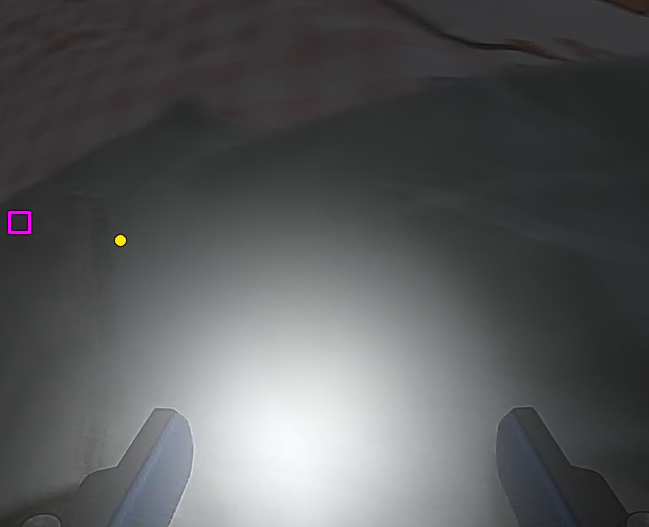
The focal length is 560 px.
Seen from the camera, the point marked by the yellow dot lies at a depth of two hundred sixteen millimetres.
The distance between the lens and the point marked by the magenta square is two hundred forty-seven millimetres.
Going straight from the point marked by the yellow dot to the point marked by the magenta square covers seventy-six millimetres.
